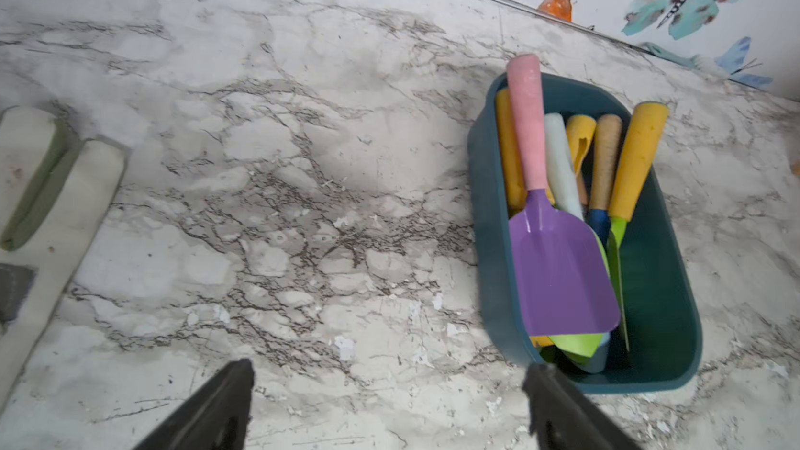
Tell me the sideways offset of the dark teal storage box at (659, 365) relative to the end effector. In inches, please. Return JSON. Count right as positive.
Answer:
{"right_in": 8.1}
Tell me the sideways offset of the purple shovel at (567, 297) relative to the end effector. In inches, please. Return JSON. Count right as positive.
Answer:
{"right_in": 5.3}
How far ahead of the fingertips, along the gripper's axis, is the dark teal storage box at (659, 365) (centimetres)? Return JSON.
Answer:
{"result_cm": 10.1}
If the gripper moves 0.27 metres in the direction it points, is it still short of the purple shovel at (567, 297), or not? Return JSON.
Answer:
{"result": false}
